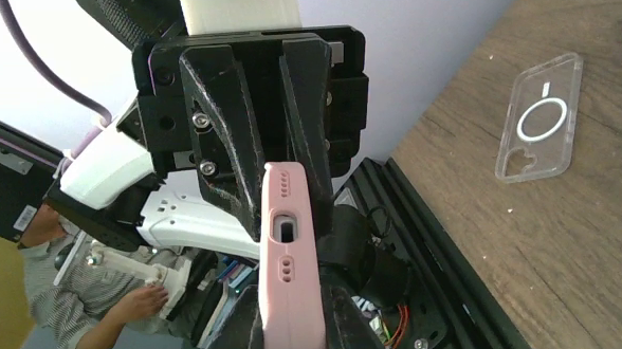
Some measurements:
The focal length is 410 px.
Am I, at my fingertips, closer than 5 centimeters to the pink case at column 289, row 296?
Yes
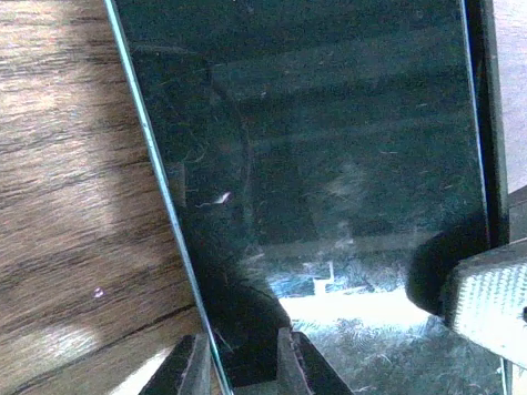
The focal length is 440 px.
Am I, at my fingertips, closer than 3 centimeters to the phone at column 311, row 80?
No
